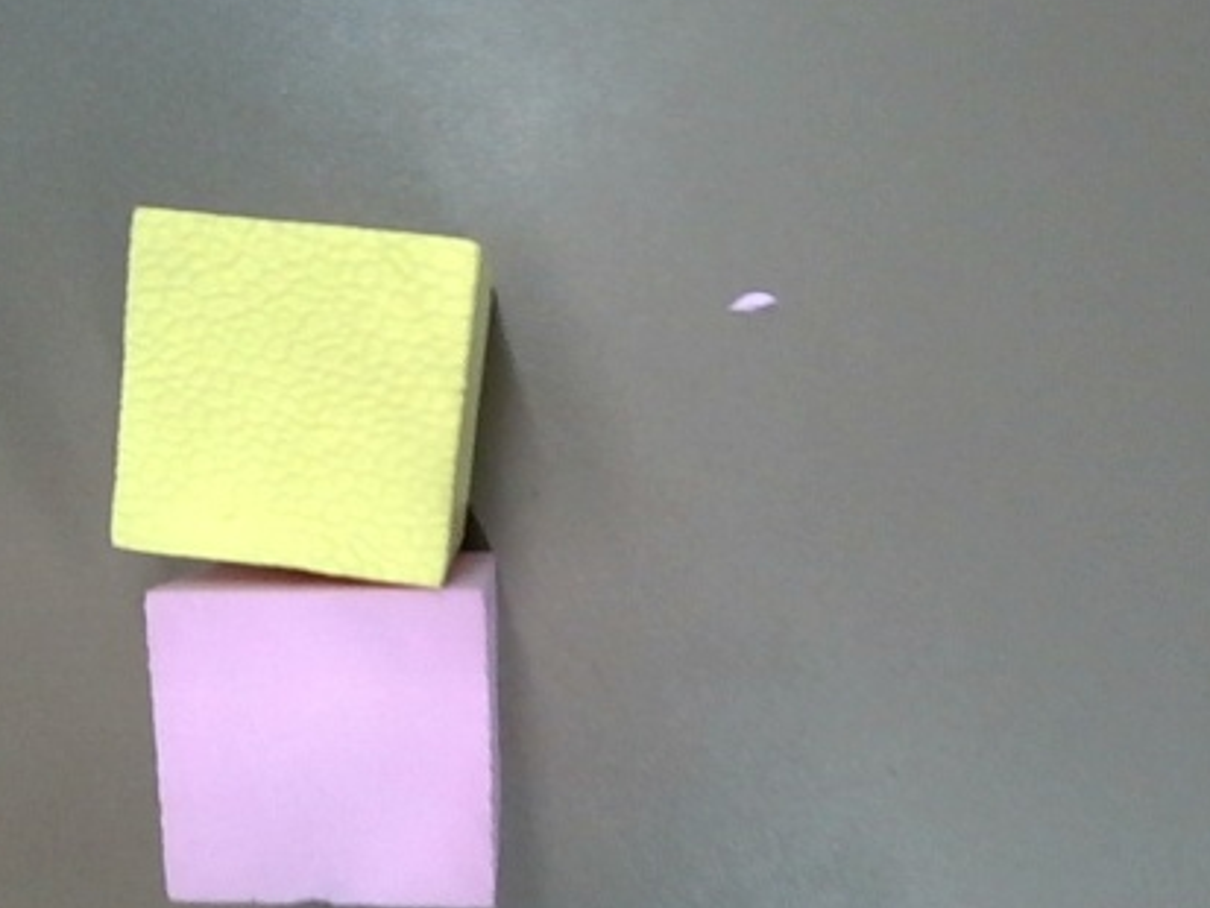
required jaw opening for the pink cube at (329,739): 6 cm
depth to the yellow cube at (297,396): 20 cm
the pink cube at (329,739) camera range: 21 cm
